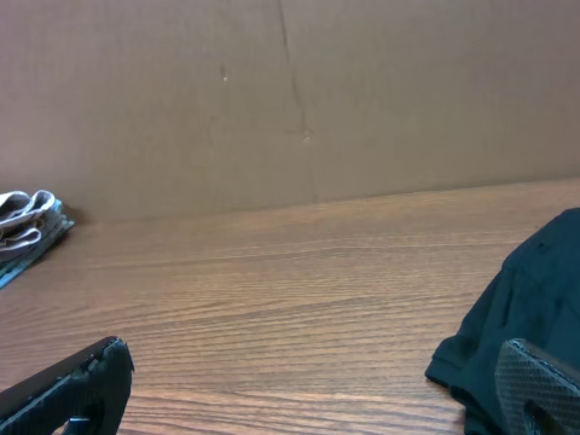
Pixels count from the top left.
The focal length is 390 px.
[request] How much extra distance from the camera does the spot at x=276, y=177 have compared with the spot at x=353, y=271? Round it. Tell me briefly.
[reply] By about 19 cm.
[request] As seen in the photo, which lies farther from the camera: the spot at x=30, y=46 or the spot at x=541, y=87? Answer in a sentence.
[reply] The spot at x=30, y=46, it's more distant.
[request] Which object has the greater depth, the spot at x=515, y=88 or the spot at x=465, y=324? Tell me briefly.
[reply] Looks like the spot at x=515, y=88.
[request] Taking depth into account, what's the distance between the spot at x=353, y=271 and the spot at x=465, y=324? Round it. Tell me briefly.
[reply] Looks like 15 cm.
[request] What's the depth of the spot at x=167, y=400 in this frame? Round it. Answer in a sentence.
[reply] The camera is 34 cm from the spot at x=167, y=400.
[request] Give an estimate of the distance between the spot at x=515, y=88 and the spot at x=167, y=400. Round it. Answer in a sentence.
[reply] It's about 54 cm.
